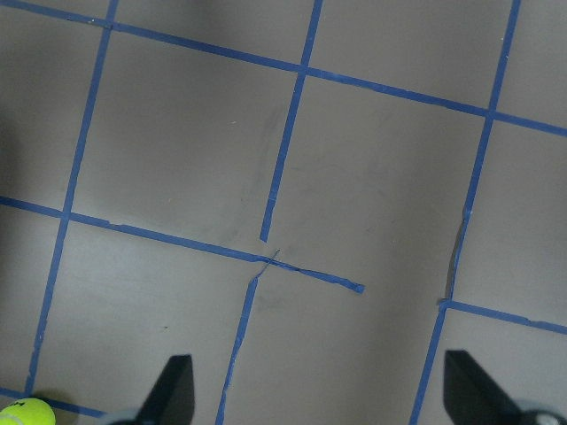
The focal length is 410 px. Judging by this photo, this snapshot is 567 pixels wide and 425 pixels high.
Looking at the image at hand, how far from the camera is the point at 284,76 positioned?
19.73 inches

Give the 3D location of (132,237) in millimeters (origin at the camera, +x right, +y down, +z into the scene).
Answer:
(-188, 30, 510)

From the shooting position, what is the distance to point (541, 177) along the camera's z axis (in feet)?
1.664

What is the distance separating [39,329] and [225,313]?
9.25 inches

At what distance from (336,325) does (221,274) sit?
15.7 centimetres

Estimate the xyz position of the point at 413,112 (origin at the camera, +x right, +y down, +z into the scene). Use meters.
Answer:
(0.158, -0.125, 0.504)

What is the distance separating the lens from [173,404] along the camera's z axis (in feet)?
0.396

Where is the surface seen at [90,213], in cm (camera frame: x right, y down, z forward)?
(-23.9, 0.0, 50.8)

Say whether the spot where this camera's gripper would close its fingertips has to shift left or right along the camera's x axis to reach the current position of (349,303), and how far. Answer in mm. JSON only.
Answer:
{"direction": "right", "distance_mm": 69}

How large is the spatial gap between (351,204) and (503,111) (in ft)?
0.719

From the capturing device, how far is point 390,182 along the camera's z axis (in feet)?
1.666

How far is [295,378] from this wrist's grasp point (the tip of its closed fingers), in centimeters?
38.9

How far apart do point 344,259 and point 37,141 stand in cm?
40.5

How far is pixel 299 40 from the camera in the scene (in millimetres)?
499

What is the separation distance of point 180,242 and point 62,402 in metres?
0.255

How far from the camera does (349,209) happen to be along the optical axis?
0.509m

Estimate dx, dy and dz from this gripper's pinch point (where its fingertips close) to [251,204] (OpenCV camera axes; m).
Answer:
(-0.053, -0.070, 0.348)

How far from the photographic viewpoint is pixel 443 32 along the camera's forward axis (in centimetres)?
49.9

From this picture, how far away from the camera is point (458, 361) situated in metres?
0.134

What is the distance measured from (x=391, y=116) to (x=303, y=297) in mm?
248

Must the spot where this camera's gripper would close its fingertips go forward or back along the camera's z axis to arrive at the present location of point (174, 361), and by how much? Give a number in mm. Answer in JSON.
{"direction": "back", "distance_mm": 21}

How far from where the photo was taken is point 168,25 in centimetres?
49.8
